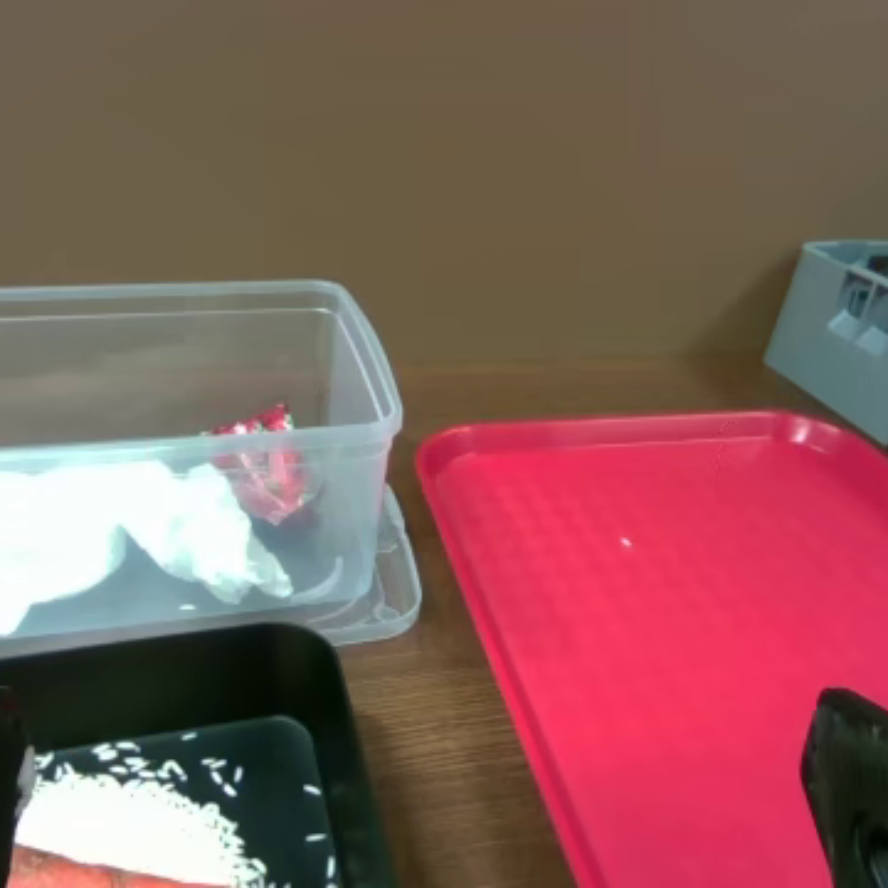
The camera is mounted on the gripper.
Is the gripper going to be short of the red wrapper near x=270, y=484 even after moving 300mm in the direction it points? no
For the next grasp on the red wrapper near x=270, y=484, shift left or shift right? left
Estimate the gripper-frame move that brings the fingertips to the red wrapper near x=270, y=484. 59mm to the left; 79mm down; 204mm forward
